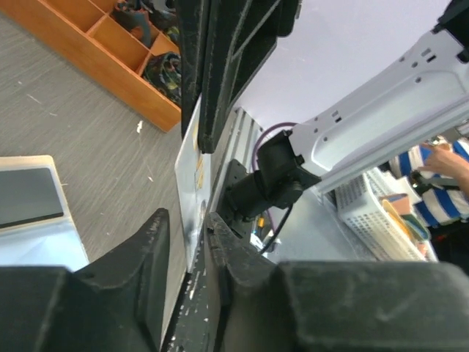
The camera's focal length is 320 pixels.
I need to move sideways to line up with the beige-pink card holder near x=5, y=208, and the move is 16.0 cm to the left.
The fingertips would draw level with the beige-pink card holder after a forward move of 7.5 cm.
